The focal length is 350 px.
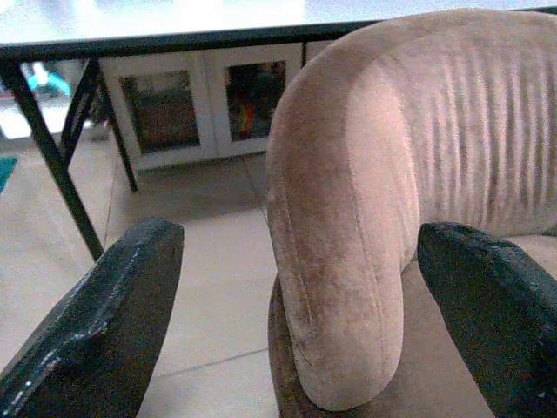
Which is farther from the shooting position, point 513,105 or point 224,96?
point 224,96

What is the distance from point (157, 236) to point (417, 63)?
507 millimetres

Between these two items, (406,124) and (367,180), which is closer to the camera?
(367,180)

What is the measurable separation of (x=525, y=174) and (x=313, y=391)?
48.3cm

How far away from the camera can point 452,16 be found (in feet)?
1.761

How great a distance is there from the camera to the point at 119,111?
1153mm

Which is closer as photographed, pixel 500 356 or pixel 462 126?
pixel 500 356

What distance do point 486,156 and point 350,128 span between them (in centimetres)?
29.3

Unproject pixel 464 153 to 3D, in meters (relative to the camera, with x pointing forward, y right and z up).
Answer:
(0.540, 0.281, 0.081)

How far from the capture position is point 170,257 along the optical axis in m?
0.090

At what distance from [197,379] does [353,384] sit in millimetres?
548

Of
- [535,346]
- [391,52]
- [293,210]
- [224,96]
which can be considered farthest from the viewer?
[224,96]

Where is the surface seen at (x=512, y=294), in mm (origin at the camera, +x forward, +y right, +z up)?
(67, 44, -17)

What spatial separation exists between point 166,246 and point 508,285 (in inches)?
2.90

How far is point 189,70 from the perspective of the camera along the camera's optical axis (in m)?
1.130

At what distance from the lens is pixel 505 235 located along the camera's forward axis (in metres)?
0.642

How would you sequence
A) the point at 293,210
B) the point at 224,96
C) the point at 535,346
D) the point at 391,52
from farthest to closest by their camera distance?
the point at 224,96 → the point at 391,52 → the point at 293,210 → the point at 535,346

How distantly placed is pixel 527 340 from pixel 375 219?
30.2cm

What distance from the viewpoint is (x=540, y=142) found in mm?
567

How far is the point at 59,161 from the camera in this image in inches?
26.65

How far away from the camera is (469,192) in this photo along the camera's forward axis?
0.569 metres

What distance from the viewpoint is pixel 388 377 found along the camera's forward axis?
38.8 cm

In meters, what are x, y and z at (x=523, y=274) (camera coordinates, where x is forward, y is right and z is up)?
(0.069, 0.047, -0.013)
